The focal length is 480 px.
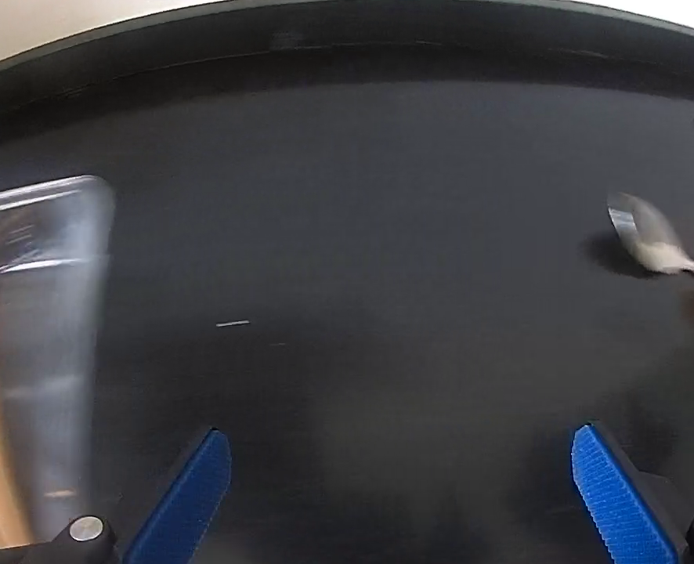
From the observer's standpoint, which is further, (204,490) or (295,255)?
(295,255)

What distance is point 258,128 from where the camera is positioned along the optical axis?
24.6cm

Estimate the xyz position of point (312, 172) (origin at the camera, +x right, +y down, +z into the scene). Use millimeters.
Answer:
(-17, -53, 229)

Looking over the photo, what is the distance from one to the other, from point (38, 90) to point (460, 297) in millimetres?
312

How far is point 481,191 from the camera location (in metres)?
0.22

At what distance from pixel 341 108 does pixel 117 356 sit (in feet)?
0.56

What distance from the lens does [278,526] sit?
0.15 m

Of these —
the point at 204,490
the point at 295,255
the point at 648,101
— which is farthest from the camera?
the point at 648,101

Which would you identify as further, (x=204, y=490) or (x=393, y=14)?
(x=393, y=14)

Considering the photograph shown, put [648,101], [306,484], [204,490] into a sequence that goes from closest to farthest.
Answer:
[204,490] → [306,484] → [648,101]

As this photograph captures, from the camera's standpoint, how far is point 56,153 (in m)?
0.25

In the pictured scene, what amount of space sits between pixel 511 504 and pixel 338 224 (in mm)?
136

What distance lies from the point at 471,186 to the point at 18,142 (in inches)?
11.26

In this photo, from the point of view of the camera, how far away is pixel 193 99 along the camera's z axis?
26.1 cm

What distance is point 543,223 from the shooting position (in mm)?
212

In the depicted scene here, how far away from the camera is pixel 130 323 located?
189mm

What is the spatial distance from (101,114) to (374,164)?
0.18 metres

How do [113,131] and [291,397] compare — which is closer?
[291,397]

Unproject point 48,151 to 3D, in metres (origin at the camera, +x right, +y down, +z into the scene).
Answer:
(-0.185, -0.082, 0.247)

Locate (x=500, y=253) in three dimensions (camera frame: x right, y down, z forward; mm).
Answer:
(67, -13, 204)

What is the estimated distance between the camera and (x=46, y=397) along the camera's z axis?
0.17 metres

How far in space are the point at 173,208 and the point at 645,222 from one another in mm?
237

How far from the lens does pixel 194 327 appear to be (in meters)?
0.19
